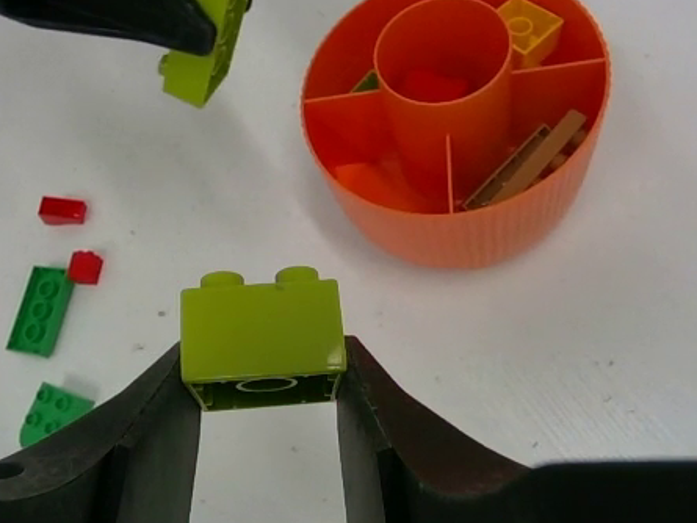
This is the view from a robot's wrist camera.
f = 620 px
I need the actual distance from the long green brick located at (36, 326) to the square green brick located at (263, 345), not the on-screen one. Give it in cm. Approximately 35.4cm
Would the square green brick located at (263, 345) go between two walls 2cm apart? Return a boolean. False
